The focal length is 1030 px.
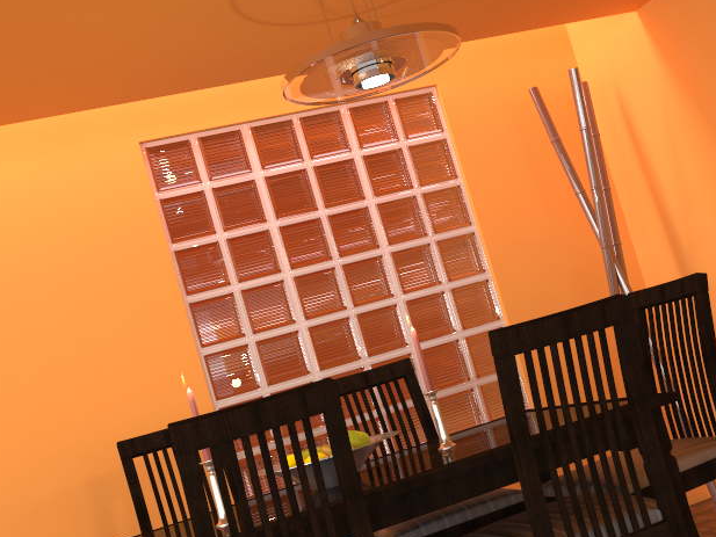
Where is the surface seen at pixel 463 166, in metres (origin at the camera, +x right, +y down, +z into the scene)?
(0.38, -0.36, 3.69)

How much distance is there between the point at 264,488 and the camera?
3.29m

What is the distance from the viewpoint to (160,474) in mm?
2704

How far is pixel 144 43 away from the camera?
8.34 feet

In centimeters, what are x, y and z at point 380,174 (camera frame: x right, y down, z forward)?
(8, -33, 361)

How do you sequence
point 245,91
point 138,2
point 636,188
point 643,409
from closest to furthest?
1. point 643,409
2. point 138,2
3. point 245,91
4. point 636,188

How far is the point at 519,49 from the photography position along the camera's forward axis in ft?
12.6

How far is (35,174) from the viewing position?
3.25m

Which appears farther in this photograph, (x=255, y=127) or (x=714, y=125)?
(x=255, y=127)

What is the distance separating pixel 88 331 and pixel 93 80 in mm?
865

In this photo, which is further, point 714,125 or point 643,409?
point 714,125

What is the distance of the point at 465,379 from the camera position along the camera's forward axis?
3.56 metres

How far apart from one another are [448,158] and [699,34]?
0.93 meters

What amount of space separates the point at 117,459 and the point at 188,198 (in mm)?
869

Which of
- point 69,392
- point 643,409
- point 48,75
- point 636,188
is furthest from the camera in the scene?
point 636,188

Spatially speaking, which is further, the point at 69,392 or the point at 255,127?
the point at 255,127

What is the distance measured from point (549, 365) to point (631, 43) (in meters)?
1.16

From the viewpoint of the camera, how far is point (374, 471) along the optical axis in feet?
7.47

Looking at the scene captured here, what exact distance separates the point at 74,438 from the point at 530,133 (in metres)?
1.93

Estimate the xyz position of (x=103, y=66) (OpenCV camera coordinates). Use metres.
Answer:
(-0.64, -0.51, 2.62)

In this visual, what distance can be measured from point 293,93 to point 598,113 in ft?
5.81

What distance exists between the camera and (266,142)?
138 inches

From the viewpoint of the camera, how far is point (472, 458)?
197 centimetres
